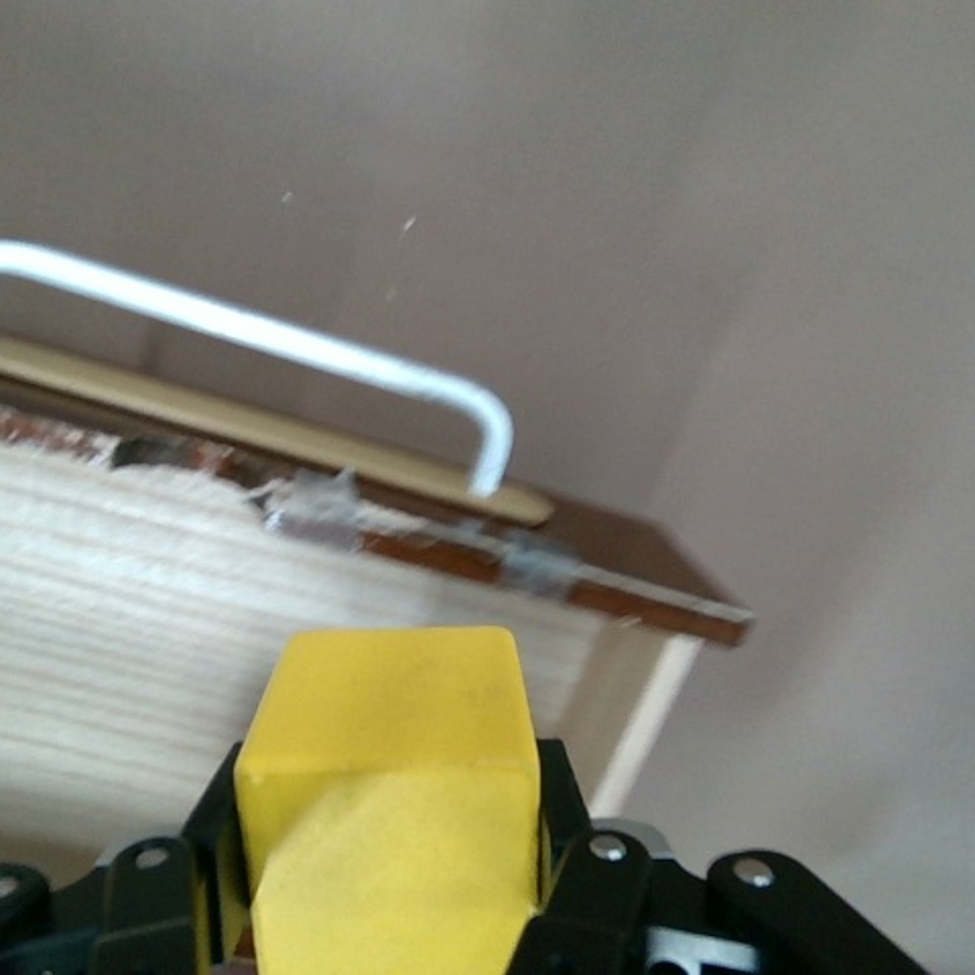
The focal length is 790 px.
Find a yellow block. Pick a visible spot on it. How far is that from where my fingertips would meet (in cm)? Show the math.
Where the fingertips would meet: pixel (397, 776), depth ~ 16.4 cm
Yellow block: pixel (388, 762), depth ~ 12.5 cm
Ahead = object depth - fingertip depth = 12.5 - 16.4 = -3.9 cm
Right of the fingertips ~ 0.1 cm
Down from the fingertips ~ -1.6 cm
Distance = sqrt(ahead**2 + right**2 + down**2) = sqrt((-3.9)**2 + 0.1**2 + (-1.6)**2) = 4.2 cm
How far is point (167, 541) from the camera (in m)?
0.27
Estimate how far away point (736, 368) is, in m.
0.39
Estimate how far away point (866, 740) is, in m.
0.49
